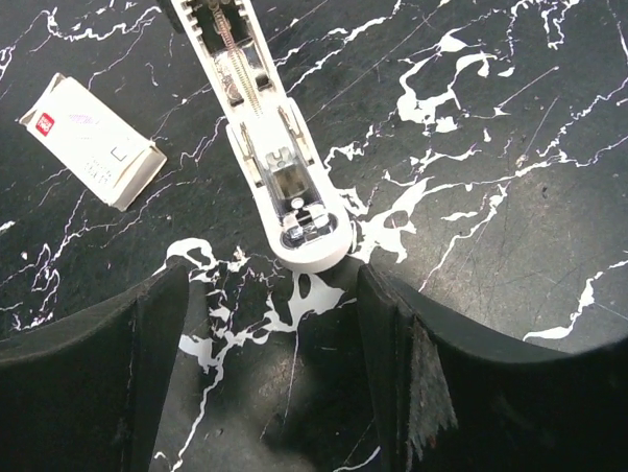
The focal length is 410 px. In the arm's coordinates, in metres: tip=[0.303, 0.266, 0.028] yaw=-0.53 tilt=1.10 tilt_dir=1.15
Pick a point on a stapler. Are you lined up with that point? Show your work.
Stapler: at (209, 6)
Going straight down, the gripper lands at: (280, 274)
Offset right in the image: about -0.010 m
Offset up in the image: about 0.078 m
Image right, in the arm's axes = (cos(yaw), sin(yaw)) = (cos(-0.53), sin(-0.53)) = (0.863, -0.506)
Image up, in the arm's axes = (-sin(yaw), cos(yaw)) = (0.506, 0.863)
Move = offset right * image right + offset up * image up = -0.010 * (0.863, -0.506) + 0.078 * (0.506, 0.863) = (0.031, 0.072) m
New position = tip + move = (0.303, 0.266) + (0.031, 0.072) = (0.334, 0.338) m
Distance to move = sqrt(0.031^2 + 0.072^2) = 0.078 m
Lined up (within 0.02 m)? 0.078 >= 0.02, so no
